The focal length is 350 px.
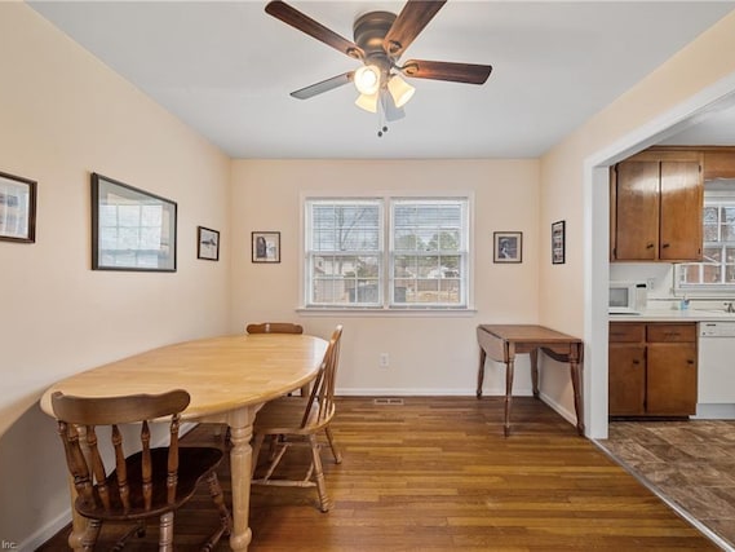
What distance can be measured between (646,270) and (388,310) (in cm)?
255

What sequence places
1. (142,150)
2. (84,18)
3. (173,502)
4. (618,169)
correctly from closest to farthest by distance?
(173,502) < (84,18) < (142,150) < (618,169)

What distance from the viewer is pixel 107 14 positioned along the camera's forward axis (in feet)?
5.35

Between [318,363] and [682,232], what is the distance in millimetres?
3238

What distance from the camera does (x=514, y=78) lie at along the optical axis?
2.01 meters

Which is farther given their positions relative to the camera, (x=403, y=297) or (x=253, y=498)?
(x=403, y=297)

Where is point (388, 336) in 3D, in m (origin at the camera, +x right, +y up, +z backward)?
(0.22, -0.61, -3.51)

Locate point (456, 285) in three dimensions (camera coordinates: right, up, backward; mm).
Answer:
(933, -94, -3553)

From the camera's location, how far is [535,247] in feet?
11.2

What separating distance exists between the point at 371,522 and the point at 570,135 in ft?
10.3

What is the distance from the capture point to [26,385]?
1581 millimetres

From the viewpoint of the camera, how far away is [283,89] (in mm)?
2226

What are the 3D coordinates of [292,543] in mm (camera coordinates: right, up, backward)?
(-339, -1231, -1620)

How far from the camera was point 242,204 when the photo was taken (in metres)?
3.60

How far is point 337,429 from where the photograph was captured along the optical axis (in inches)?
109

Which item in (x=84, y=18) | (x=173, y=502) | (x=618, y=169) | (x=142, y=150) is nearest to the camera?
(x=173, y=502)

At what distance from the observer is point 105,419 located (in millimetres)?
1145

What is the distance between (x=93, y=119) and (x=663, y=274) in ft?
15.2

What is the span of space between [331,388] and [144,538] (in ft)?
3.54

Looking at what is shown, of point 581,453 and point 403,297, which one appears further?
point 403,297

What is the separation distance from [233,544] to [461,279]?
9.17 ft

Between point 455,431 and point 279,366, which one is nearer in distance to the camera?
point 279,366

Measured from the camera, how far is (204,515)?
1843 mm
